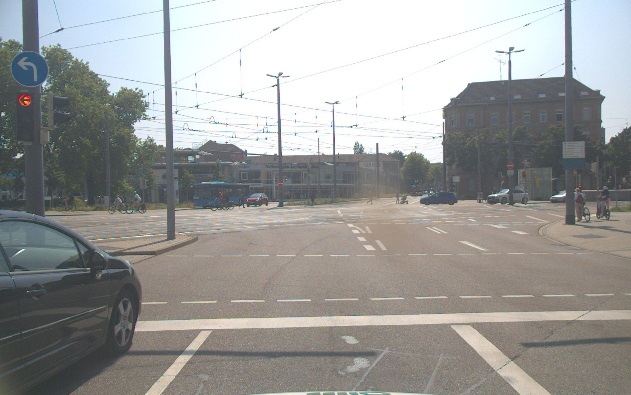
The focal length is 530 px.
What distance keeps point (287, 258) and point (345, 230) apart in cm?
927

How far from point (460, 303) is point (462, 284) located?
1.59m

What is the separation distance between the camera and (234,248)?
50.9 ft

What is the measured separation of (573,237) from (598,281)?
9.74m

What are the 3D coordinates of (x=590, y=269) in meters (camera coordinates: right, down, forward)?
(5.68, 1.52, 11.19)

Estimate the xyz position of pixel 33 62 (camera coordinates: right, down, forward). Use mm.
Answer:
(-4999, -2181, 9237)

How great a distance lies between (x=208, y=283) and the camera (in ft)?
30.2

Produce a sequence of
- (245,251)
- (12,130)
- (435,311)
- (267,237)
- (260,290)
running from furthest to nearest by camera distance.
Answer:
(12,130) > (267,237) > (245,251) > (260,290) > (435,311)

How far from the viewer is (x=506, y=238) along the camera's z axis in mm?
19081

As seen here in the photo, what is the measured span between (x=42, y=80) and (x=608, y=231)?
19303mm

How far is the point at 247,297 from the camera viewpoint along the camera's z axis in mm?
8015

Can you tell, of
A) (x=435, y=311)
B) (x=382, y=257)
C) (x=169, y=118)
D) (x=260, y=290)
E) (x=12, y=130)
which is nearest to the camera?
(x=435, y=311)

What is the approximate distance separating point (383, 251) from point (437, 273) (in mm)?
4387

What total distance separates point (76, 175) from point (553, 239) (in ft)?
204

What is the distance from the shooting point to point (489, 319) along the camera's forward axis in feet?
21.6

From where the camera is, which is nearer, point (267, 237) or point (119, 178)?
point (267, 237)

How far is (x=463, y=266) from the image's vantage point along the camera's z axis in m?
11.7

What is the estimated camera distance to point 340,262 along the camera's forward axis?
1243 centimetres

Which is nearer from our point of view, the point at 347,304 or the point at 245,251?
the point at 347,304

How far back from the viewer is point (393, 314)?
6.90m

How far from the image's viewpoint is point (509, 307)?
7.38 m

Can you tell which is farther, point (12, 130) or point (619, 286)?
point (12, 130)

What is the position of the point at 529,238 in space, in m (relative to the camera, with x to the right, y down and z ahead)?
(7.45, 1.50, 18.90)
